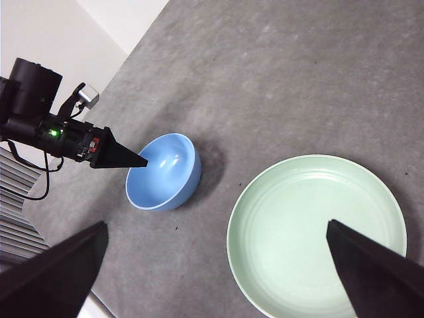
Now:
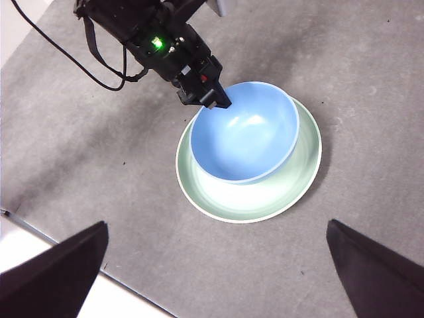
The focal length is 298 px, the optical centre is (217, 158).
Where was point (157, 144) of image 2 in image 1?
[210, 210]
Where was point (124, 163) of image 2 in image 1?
[176, 228]
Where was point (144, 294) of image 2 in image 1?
out of view
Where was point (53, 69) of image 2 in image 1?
[122, 125]
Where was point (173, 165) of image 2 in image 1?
[225, 236]
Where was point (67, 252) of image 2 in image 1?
on the gripper
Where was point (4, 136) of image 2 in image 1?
[75, 189]
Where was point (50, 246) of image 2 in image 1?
[101, 311]
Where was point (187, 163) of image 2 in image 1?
[239, 239]
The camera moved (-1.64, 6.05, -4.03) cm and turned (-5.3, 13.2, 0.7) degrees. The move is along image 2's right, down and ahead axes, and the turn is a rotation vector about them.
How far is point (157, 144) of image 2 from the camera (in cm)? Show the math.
In image 1: (210, 210)
Lens distortion: small
With the camera's turn undone = (210, 210) rotated by (5.3, -13.2, -0.7) degrees = (141, 184)
Parallax in y = 184 - 144 = 40 px
Pixels from centre = 184 - 158 = 26 px
Depth = (focal length · move down - pixels from centre · move ahead) / parallax = (298 · 6.05 - 26 · (-4.03)) / 40 = (1802.9 - (-104.78)) / 40 = 1907.68 / 40 = 47.7 cm
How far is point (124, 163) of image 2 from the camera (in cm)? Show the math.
In image 1: (176, 228)
Lens distortion: small
With the camera's turn undone = (176, 228) rotated by (5.3, -13.2, -0.7) degrees = (105, 204)
Parallax in y = 204 - 163 = 41 px
Pixels from centre = 204 - 158 = 46 px
Depth = (focal length · move down - pixels from centre · move ahead) / parallax = (298 · 6.05 - 46 · (-4.03)) / 41 = (1802.9 - (-185.38)) / 41 = 1988.28 / 41 = 48.5 cm
